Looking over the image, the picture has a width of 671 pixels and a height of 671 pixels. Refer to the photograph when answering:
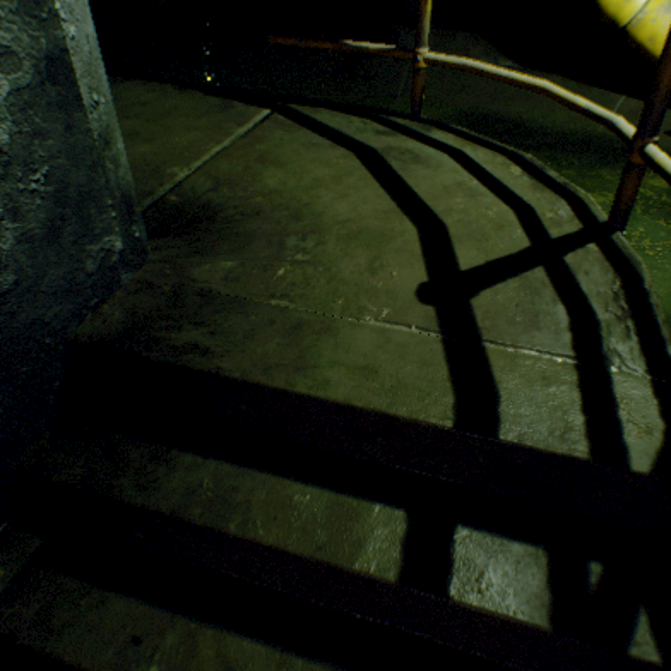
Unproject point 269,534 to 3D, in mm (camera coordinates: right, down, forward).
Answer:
(-128, 393, 1122)

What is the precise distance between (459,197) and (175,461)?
124cm

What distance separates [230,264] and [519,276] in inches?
31.9

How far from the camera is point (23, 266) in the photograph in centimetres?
116

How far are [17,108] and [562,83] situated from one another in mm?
4818

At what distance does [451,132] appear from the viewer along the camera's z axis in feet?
7.56

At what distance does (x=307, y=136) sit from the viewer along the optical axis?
2291mm

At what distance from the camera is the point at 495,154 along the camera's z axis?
2.12 m

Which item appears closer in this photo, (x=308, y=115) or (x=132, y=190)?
(x=132, y=190)

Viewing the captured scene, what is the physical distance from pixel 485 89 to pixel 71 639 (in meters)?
5.05

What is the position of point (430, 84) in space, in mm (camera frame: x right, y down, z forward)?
(905, -2376, 5000)

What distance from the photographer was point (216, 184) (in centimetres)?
195

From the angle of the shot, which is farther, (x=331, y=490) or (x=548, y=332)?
(x=548, y=332)

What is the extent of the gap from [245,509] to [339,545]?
21cm

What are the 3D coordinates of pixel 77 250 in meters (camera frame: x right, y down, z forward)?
(-0.60, -0.20, 1.30)

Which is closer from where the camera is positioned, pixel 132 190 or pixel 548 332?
pixel 548 332

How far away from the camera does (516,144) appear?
14.3 ft

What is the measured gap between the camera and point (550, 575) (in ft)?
3.42

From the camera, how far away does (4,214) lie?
1088mm

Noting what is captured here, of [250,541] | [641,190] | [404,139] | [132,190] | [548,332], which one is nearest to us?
[250,541]

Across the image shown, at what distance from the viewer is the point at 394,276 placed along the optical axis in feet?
4.91

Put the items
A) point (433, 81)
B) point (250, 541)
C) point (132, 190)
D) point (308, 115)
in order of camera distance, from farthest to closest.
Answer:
point (433, 81), point (308, 115), point (132, 190), point (250, 541)

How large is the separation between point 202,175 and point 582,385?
58.8 inches
